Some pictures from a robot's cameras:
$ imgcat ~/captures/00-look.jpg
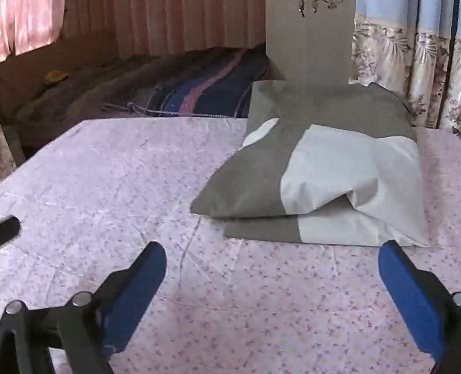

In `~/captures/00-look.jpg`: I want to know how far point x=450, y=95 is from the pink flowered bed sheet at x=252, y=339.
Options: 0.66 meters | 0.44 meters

0.66 meters

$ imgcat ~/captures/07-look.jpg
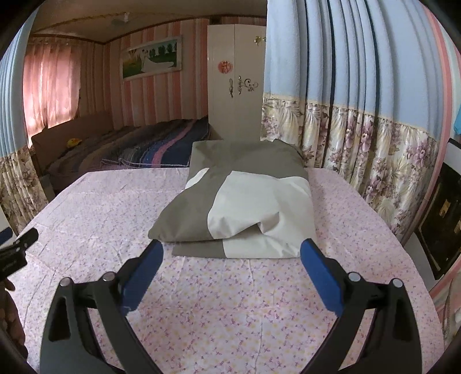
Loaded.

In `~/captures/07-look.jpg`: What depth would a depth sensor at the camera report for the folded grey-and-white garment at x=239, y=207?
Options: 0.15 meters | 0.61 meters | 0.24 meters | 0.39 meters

0.24 meters

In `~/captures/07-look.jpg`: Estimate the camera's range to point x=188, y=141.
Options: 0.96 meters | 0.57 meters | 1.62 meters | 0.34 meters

1.62 meters

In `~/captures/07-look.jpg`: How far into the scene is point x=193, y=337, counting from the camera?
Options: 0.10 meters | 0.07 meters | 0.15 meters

0.15 meters

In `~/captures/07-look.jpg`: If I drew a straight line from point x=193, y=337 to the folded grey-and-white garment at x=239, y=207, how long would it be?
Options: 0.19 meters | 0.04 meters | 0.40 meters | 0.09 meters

0.19 meters

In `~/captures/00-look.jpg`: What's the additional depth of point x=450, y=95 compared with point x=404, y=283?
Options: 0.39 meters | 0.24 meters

0.39 meters

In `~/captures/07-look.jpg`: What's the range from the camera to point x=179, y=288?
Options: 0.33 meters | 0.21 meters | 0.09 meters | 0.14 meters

0.21 meters

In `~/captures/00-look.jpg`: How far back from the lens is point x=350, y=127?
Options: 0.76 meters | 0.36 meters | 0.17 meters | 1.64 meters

0.36 meters

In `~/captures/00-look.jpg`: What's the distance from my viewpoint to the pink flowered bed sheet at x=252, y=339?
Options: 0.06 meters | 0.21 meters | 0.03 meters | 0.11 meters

0.21 meters

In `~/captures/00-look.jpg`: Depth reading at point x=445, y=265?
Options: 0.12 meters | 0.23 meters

0.23 meters

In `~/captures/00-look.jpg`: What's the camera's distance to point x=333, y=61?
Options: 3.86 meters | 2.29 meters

2.29 meters

